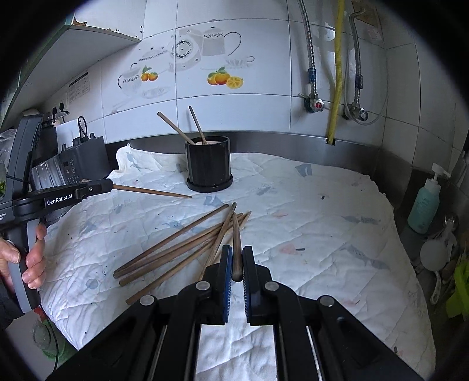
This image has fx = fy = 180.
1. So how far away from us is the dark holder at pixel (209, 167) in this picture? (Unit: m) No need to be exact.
Roughly 0.38m from the viewpoint.
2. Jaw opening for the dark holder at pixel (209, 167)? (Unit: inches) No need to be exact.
Close to 4in.
